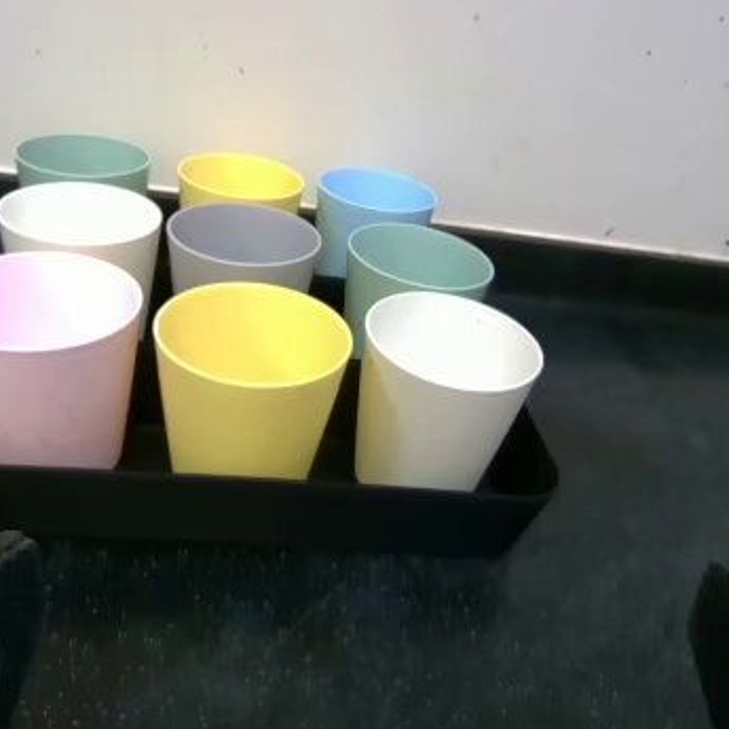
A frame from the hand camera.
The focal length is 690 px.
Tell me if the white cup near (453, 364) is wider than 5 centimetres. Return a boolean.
true
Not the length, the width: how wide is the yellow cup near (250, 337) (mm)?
~65 millimetres
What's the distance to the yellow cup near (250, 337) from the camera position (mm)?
~291 millimetres
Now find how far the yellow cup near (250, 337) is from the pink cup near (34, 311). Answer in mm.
~90 millimetres
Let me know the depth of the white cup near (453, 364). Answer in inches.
~12.0 inches
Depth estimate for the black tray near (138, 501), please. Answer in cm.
~26.4 centimetres
